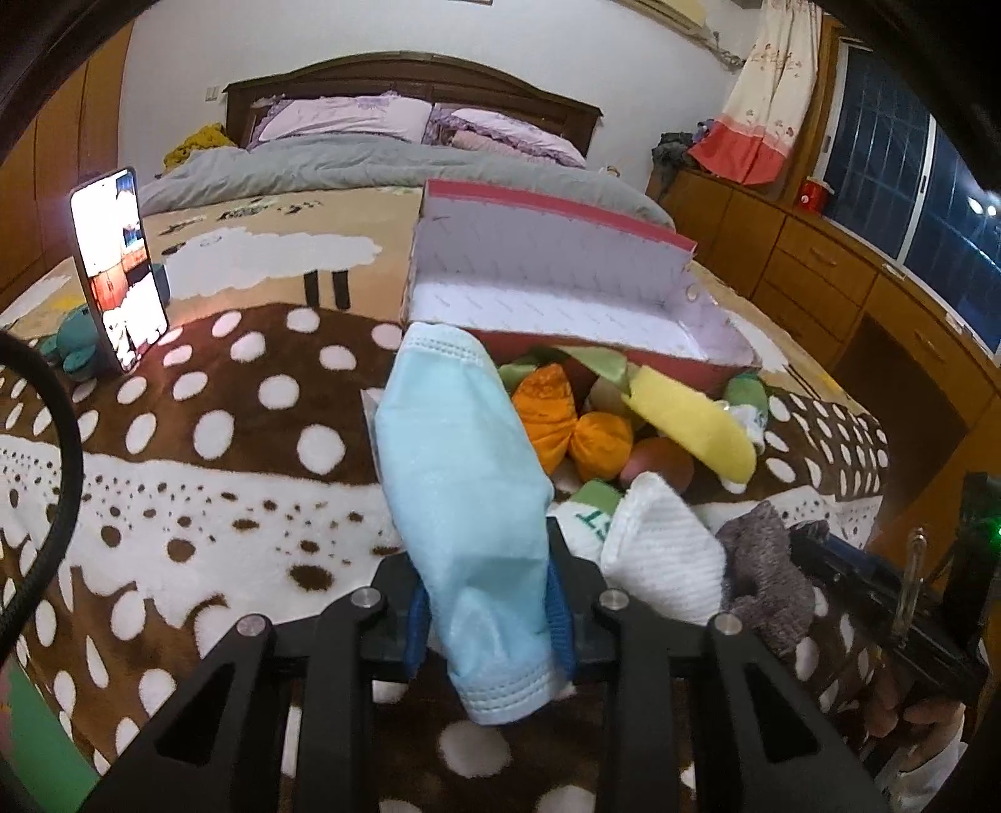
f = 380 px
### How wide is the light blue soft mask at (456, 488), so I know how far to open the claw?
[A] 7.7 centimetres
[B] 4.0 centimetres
B

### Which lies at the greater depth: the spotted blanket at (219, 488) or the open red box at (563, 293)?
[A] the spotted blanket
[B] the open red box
B

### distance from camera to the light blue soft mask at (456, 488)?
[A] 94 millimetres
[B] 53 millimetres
A

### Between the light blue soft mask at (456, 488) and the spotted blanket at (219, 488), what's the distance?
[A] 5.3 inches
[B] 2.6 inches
A

